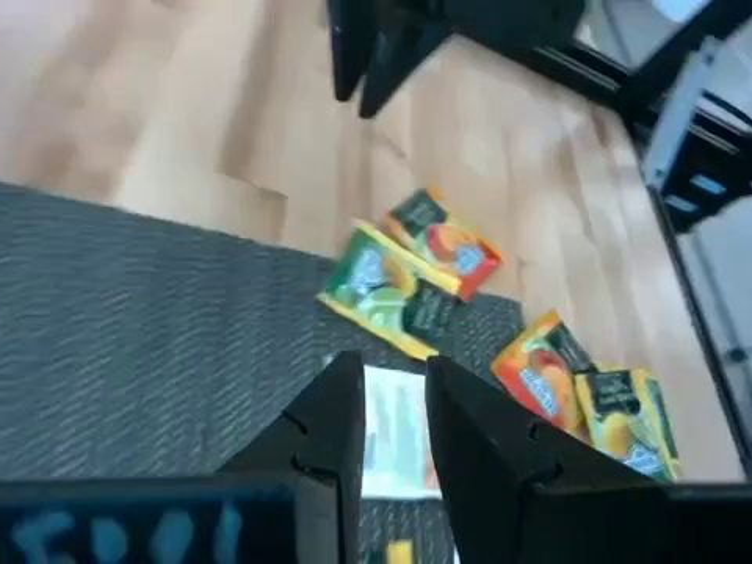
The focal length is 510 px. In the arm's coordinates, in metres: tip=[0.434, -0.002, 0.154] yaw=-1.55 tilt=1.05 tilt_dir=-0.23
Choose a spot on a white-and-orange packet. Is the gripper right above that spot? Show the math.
White-and-orange packet: at (390, 431)
Going straight down, the gripper lands at: (245, 517)
Offset right in the picture ≈ 0.067 m
Offset up in the picture ≈ 0.045 m
Picture right, in the arm's axes = (cos(yaw), sin(yaw)) = (cos(-1.55), sin(-1.55)) = (0.021, -1.000)
Picture up, in the arm's axes = (-sin(yaw), cos(yaw)) = (1.000, 0.021)
Move = offset right × picture right + offset up × picture up = 0.067 × (0.021, -1.000) + 0.045 × (1.000, 0.021) = (0.046, -0.066) m
New position = tip + move = (0.434, -0.002) + (0.046, -0.066) = (0.480, -0.068) m
Distance to move = √(0.046² + (-0.066)²) = 0.080 m
Lined up (within 0.02 m)? 0.080 ≥ 0.02, so no
